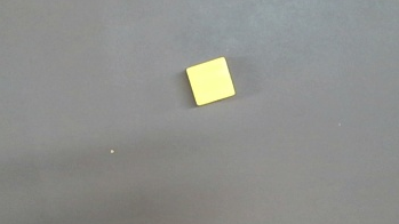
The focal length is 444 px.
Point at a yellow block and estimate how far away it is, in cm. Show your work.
Position in the image: (210, 80)
Edges: (190, 88), (231, 75)
Span in the image = √((231 − 190)² + (88 − 75)²) = 43 px
Physical span ≈ 5.4 cm
Distance from the camera = focal length × physical span / span in the image = 444 × 5.4 / 43 = 55.8 cm
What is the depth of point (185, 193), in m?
0.613
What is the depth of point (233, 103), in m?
0.595
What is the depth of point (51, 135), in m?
0.609
